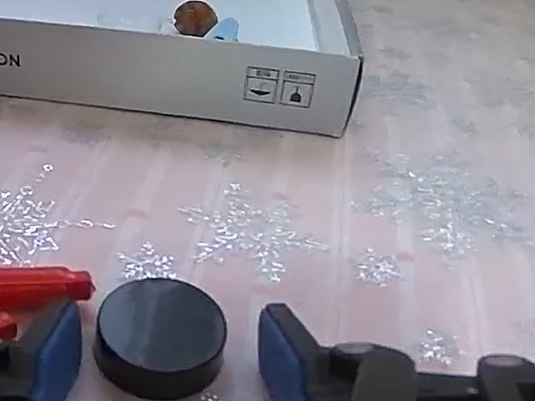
Prompt: In this gripper camera view, is the black disc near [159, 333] too wide to fit between fingers that open to 4.1 cm? (yes/no)
Response: No.

Prompt: Must the black disc go left or right to be in the horizontal centre of the picture?
Response: right

